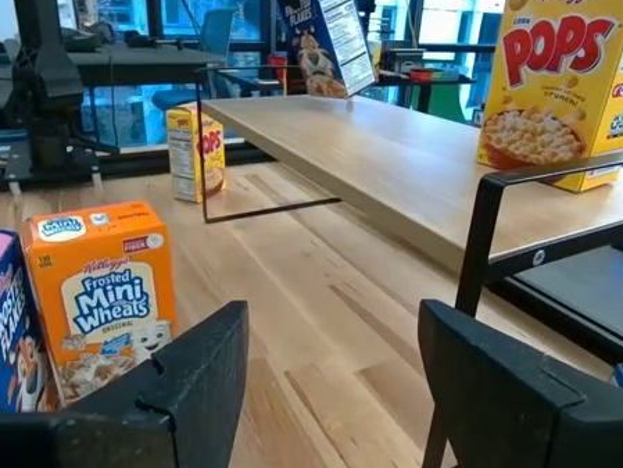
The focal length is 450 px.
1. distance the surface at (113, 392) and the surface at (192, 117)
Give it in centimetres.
Just about 54.0 centimetres.
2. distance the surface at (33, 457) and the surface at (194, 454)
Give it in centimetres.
Just about 3.5 centimetres.
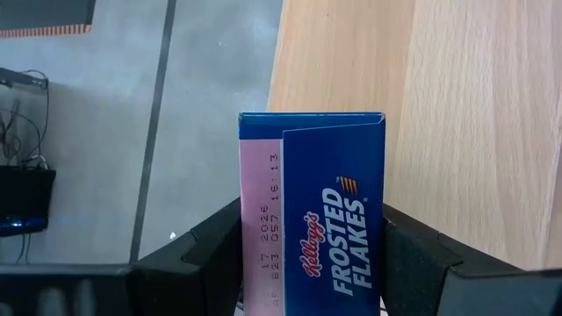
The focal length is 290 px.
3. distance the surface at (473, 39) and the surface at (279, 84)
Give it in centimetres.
Just about 13.7 centimetres.
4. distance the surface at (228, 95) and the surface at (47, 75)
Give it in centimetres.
Just about 181.4 centimetres.
